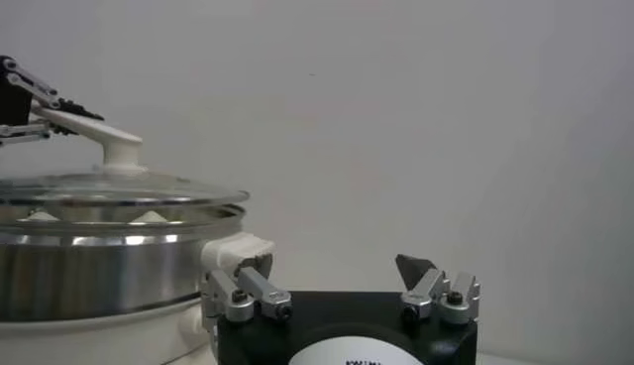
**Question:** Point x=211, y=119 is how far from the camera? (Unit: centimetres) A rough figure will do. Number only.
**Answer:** 66

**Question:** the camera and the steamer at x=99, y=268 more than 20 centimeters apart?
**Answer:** yep

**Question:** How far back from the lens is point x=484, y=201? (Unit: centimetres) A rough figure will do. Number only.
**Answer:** 55

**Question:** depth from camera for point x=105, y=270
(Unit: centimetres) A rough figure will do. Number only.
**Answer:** 27

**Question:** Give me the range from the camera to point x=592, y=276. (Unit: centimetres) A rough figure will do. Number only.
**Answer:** 53

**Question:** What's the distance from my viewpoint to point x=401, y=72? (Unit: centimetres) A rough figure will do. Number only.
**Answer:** 58

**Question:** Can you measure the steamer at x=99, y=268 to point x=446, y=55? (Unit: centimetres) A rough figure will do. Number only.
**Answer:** 58

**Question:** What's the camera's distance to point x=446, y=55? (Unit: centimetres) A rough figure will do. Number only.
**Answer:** 56

